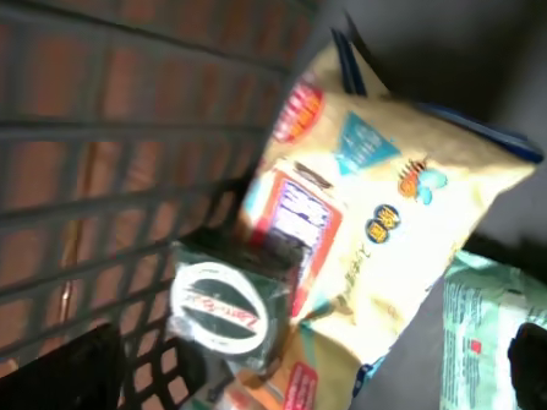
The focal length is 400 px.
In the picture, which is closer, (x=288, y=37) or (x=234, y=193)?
(x=288, y=37)

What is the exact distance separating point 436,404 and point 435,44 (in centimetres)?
20.7

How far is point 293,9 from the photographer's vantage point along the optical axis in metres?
0.196

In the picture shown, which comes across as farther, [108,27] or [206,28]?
[206,28]

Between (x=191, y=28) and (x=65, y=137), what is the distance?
0.062 metres

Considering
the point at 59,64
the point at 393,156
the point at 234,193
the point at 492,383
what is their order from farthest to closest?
the point at 234,193
the point at 492,383
the point at 393,156
the point at 59,64

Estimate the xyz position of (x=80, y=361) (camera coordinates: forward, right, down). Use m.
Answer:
(0.083, -0.038, 0.031)

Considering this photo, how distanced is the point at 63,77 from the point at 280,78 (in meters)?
0.118

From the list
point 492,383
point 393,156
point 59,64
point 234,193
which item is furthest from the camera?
point 234,193

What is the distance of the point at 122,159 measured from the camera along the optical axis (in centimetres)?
17.0

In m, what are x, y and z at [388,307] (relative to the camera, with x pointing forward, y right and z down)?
(0.180, 0.054, 0.048)

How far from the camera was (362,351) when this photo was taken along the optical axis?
0.677 feet

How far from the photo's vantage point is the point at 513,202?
0.622 feet

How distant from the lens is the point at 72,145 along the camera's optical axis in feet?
0.488

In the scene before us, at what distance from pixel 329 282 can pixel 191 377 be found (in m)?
0.178

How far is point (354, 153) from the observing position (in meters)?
0.164

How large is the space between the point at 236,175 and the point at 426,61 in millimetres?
124

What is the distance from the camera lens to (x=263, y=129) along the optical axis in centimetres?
23.7

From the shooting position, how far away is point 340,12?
213mm

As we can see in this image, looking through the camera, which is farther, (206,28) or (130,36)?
(206,28)

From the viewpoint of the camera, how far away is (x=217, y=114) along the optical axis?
19.9cm

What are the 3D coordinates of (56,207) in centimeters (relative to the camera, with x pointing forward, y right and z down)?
(15.9, -8.2, 0.1)
